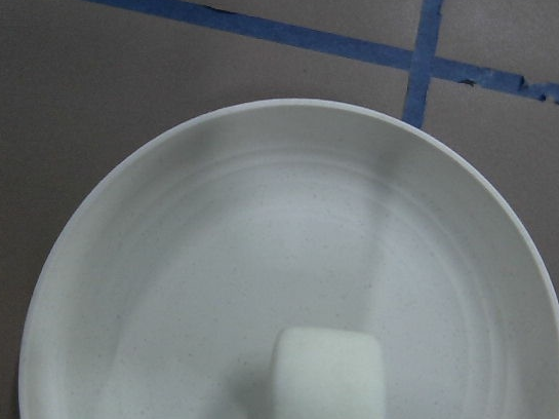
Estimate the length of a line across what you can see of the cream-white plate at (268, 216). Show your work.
Physical size ≈ 19.1 cm
Opposite edges: (39, 280), (549, 280)
Size in pixels = 549 - 39 = 510 px
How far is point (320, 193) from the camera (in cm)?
20.5
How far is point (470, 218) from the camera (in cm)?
19.3
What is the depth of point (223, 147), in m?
0.192
